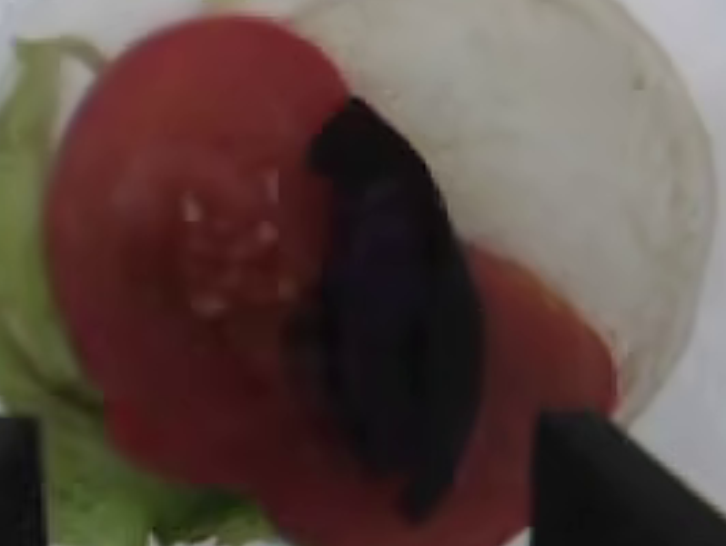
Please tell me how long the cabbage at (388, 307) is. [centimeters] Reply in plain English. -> The span of the cabbage at (388, 307) along its longest direction is 4.6 centimeters.
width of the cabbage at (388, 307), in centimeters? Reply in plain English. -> Side to side, the width of the cabbage at (388, 307) is about 2.3 centimeters.
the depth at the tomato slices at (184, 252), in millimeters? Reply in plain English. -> From the viewpoint of this photo, the tomato slices at (184, 252) is 177 millimeters away.
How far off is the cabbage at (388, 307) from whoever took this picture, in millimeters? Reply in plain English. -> Looking through the camera, the cabbage at (388, 307) is about 170 millimeters away.
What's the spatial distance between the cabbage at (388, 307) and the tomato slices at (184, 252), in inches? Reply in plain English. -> In the real scene, the cabbage at (388, 307) and the tomato slices at (184, 252) are separated by 1.1 inches, point to point.
